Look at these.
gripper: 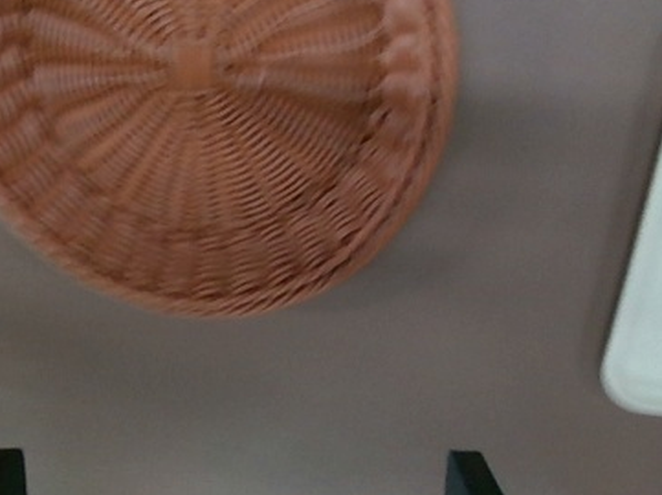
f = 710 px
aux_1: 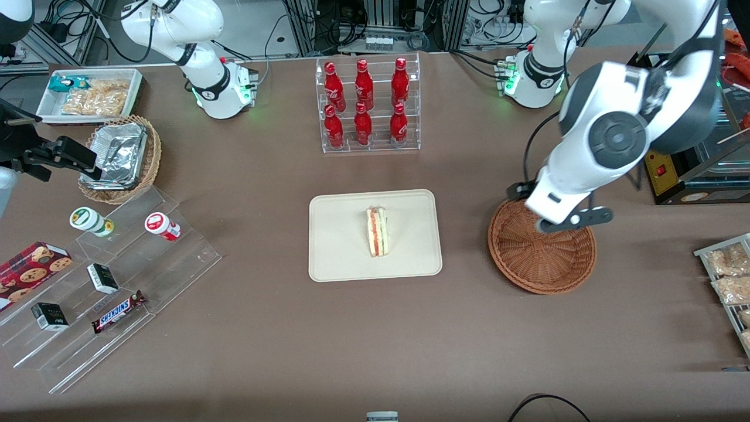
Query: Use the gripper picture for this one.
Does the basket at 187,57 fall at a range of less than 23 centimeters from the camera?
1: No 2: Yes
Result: 1
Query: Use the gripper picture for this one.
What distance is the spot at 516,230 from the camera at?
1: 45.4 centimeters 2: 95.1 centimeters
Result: 1
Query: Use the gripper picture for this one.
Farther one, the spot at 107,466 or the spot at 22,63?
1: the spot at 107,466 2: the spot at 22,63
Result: 1
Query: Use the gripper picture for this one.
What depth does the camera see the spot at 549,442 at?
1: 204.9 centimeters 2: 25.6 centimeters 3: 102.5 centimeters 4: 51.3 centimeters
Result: 4
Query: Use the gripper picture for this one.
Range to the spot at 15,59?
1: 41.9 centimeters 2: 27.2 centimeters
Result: 1
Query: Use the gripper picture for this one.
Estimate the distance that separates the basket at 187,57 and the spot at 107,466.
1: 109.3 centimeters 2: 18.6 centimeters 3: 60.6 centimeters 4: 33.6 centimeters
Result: 4
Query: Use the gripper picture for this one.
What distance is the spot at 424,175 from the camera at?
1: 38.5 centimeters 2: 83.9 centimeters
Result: 1
